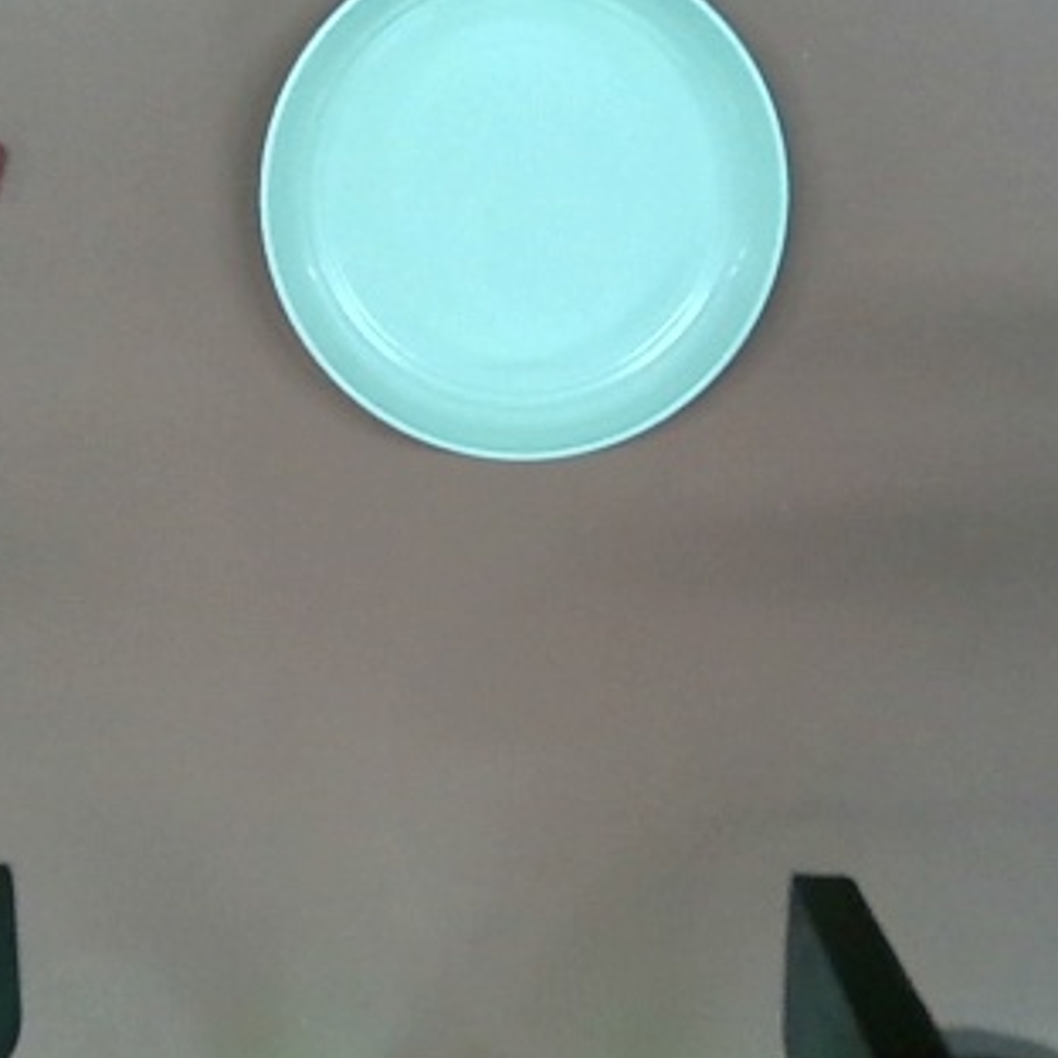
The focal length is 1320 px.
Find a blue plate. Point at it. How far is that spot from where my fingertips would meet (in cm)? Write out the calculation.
Where the fingertips would meet: at (413, 903), depth: about 16.4 cm
Blue plate: at (527, 191), depth: about 51.2 cm
Forward = object depth - fingertip depth = 51.2 - 16.4 = 34.8 cm
Right of the fingertips: about 2.1 cm
Down from the fingertips: about -15.1 cm
Total distance = sqrt(forward^2 + right^2 + down^2) = sqrt(34.8^2 + 2.1^2 + (-15.1)^2) = 38.0 cm
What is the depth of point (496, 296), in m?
0.525
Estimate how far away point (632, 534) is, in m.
0.562
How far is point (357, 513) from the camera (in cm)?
55.8
